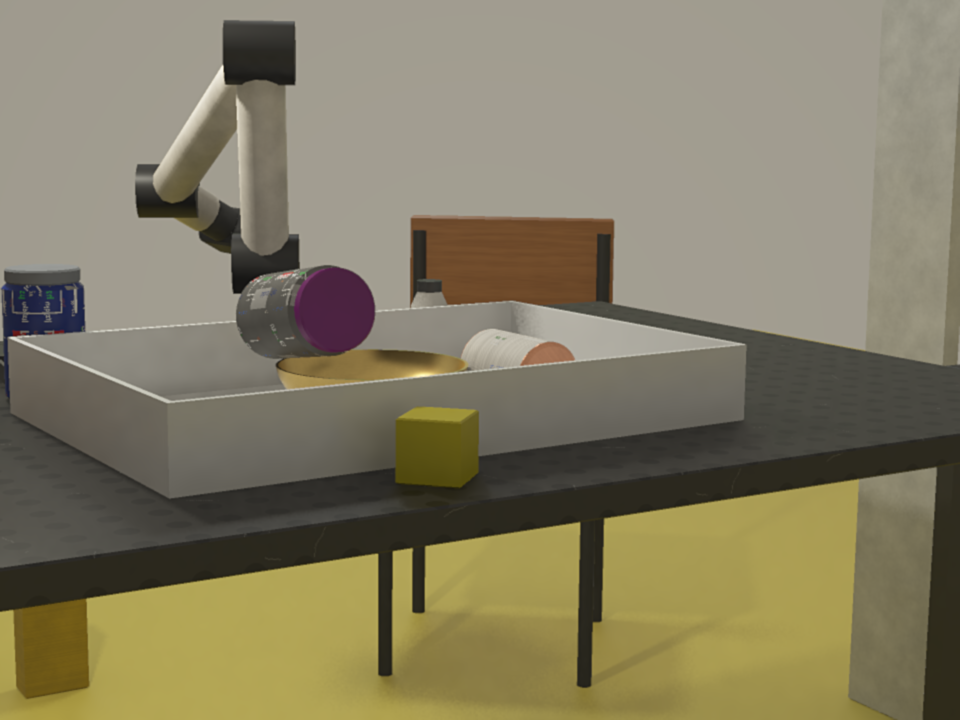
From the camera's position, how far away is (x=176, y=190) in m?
2.080

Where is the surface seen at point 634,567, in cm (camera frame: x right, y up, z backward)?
(36.6, -49.1, -368.7)

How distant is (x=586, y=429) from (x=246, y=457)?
340 mm

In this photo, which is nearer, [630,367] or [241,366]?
[630,367]

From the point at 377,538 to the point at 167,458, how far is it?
0.585 ft

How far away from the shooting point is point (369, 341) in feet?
5.709

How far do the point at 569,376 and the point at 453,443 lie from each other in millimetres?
202

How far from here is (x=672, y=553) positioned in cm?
380.7

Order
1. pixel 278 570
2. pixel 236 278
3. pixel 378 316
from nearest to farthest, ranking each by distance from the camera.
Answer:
1. pixel 378 316
2. pixel 236 278
3. pixel 278 570

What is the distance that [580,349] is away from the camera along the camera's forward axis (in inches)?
68.30

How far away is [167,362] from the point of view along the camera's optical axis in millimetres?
1609

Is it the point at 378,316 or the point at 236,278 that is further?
the point at 236,278

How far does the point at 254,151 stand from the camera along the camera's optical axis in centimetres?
182.7

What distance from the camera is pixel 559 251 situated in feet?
10.455

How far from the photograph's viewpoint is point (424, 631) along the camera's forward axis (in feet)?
10.566

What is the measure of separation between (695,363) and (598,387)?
0.385 ft

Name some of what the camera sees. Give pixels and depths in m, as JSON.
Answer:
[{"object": "jar", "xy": [305, 313], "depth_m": 1.422}]

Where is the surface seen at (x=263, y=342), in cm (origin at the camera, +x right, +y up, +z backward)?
(-21.0, 1.7, -150.7)
